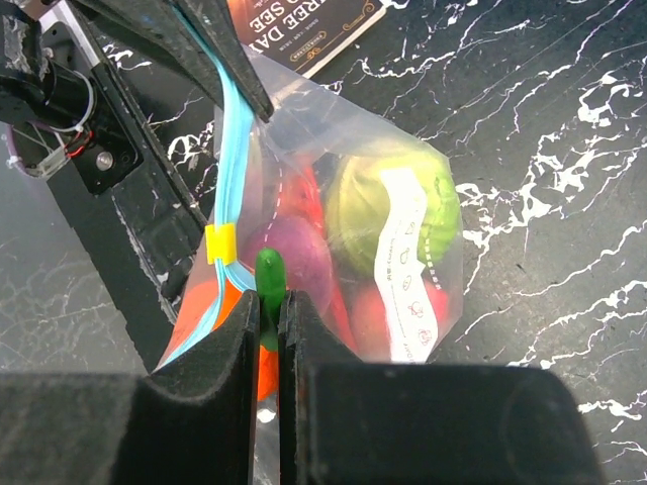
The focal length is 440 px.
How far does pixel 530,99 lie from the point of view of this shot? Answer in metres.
The depth is 0.36 m.
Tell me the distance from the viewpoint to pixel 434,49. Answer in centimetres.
It's 38 cm away.
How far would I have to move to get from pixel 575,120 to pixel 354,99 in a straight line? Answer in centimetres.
Straight line: 18 cm.
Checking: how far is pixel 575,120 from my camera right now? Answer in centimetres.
The camera is 35 cm from pixel 575,120.
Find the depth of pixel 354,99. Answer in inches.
That's 15 in.
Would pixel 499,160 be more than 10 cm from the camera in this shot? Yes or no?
yes
